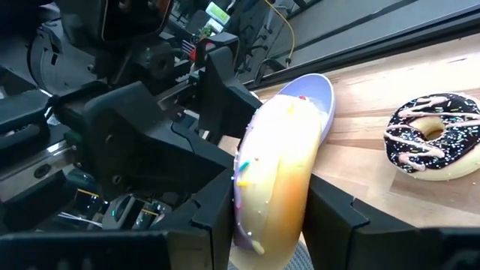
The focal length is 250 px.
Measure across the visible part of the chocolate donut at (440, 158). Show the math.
Real size: about 7.8 cm
Opposite edges: (432, 94), (432, 180)
Size in the image = 180 - 94 = 86 px
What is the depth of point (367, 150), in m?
0.286
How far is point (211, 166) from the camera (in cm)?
11.1
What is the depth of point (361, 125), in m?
0.312
